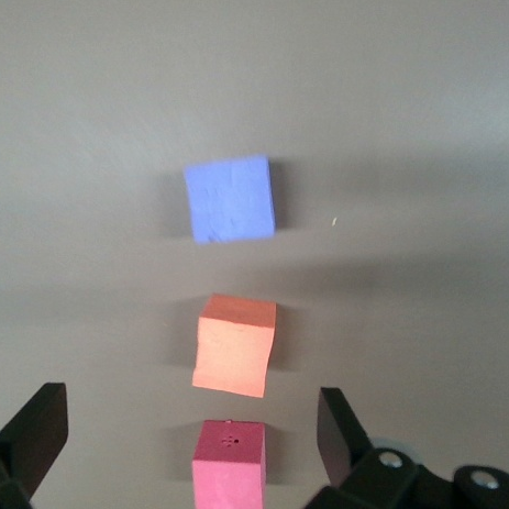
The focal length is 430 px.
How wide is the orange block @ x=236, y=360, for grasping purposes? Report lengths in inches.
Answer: About 2 inches, judging by the image.
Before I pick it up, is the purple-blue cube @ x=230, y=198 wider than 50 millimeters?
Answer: yes
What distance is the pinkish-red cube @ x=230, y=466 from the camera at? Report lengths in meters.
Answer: I'd estimate 0.36 meters.
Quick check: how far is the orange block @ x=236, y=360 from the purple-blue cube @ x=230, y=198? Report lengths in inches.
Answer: I'd say 5 inches.
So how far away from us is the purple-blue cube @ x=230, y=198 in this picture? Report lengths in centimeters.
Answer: I'd estimate 32 centimeters.
